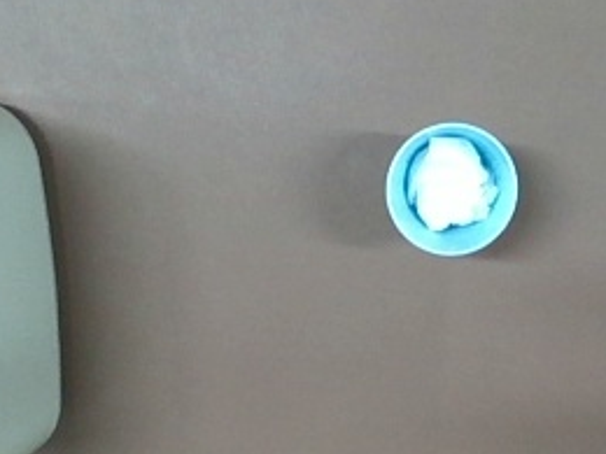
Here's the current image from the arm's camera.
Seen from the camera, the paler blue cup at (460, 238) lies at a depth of 0.57 m.
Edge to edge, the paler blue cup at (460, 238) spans 0.08 m.
